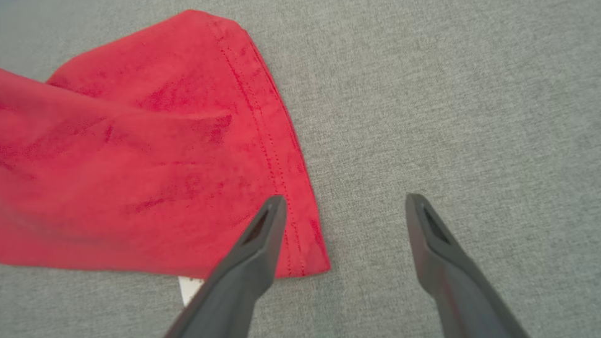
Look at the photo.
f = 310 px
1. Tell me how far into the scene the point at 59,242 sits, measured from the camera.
I'd say 16.5 cm.
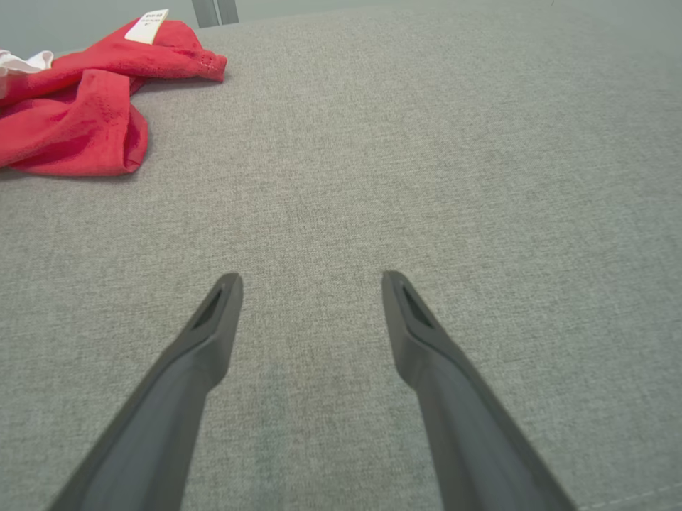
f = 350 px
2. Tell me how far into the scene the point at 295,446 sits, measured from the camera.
I'd say 12.8 cm.
